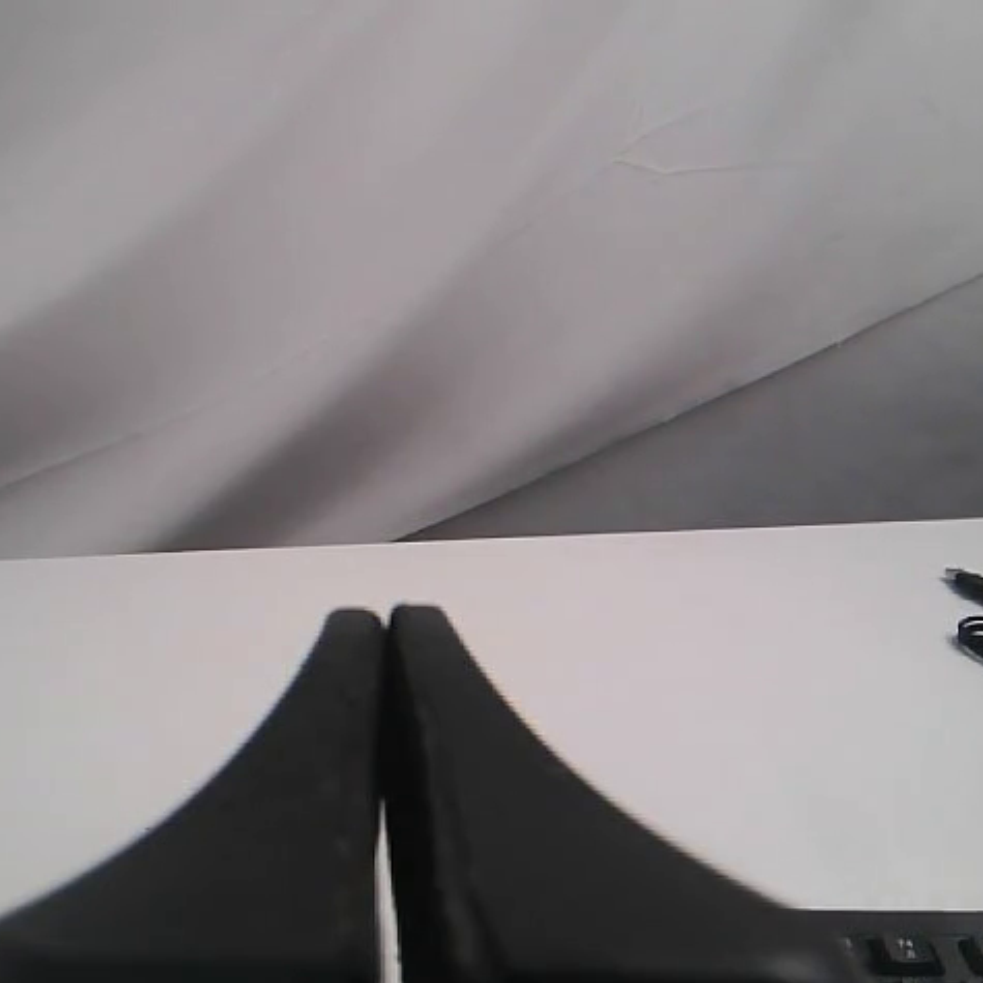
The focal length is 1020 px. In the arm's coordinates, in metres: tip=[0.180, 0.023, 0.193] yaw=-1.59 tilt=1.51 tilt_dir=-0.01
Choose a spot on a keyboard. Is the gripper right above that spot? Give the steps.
Keyboard: at (961, 957)
Going straight down, the gripper lands: below the image
Gap right in the image ≈ 0.124 m
Gap up in the image ≈ 0.070 m
Image right, in the arm's axes = (cos(yaw), sin(yaw)) = (cos(-1.59), sin(-1.59)) = (-0.019, -1.000)
Image up, in the arm's axes = (-sin(yaw), cos(yaw)) = (1.000, -0.019)
Move = gap right × image right + gap up × image up = 0.124 × (-0.019, -1.000) + 0.070 × (1.000, -0.019) = (0.068, -0.125) m
New position = tip + move = (0.180, 0.023) + (0.068, -0.125) = (0.248, -0.102) m
Length of the move = √(0.068² + (-0.125)²) = 0.142 m
Lined up (within 0.02 m)? 0.142 ≥ 0.02, so no
